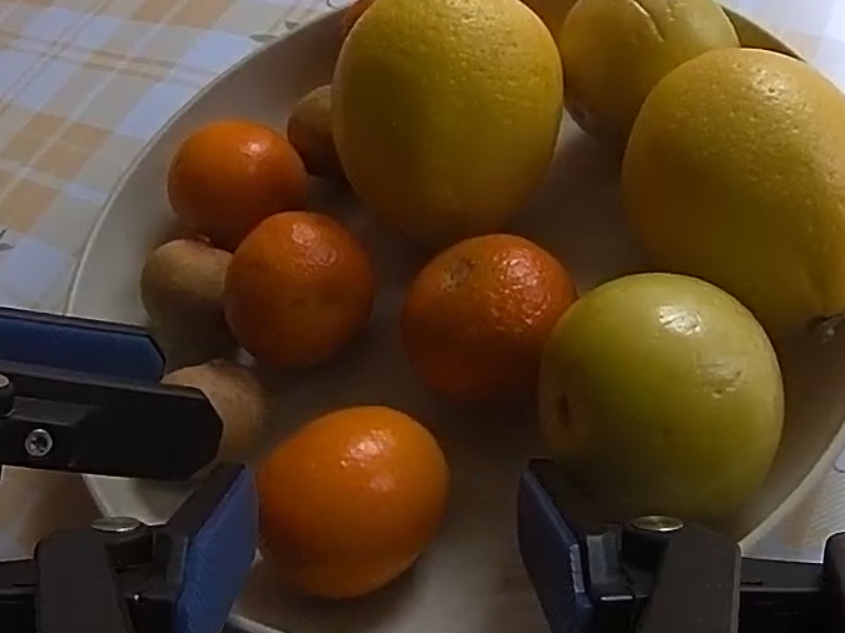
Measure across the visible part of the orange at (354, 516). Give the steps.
True size ≈ 3.5 cm
Edge pixels: (346, 408), (361, 594)
Apparent size = √((361 − 346)² + (594 − 408)²) = 187 px
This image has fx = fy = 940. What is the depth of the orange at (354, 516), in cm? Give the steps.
Depth = focal length × true size / apparent size = 940 × 3.5 / 187 = 17.6 cm
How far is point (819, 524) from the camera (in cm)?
16.8
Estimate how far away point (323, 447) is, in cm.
16.7
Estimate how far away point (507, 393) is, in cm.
18.5
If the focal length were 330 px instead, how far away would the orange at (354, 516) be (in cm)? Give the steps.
Depth = focal length × true size / apparent size = 330 × 3.5 / 187 = 6.2 cm
